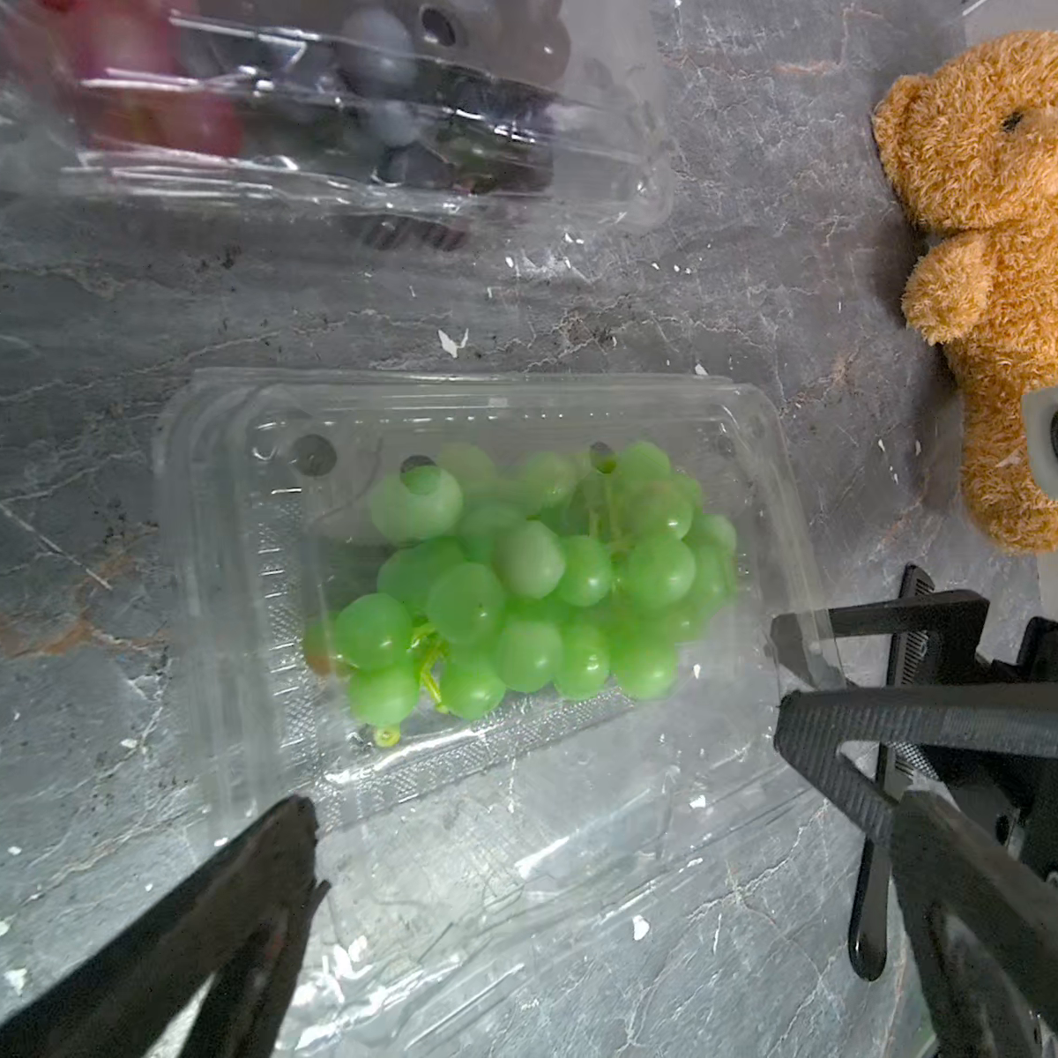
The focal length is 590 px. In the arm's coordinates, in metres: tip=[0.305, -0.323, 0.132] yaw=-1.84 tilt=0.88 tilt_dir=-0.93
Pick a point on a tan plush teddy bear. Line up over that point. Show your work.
Tan plush teddy bear: at (1002, 134)
Spot straight below the gripper: (390, 735)
Gap right in the image: about 0.312 m
Gap up in the image: about 0.300 m
Image right, in the arm's axes = (cos(yaw), sin(yaw)) = (cos(-1.84), sin(-1.84)) = (-0.266, -0.964)
Image up, in the arm's axes = (-sin(yaw), cos(yaw)) = (0.964, -0.266)
Move = gap right * image right + gap up * image up = 0.312 * (-0.266, -0.964) + 0.300 * (0.964, -0.266) = (0.206, -0.381) m
New position = tip + move = (0.305, -0.323) + (0.206, -0.381) = (0.511, -0.704) m
Distance to move = sqrt(0.206^2 + (-0.381)^2) = 0.433 m
Lined up before the move (within 0.02 m)? 0.433 >= 0.02, so no
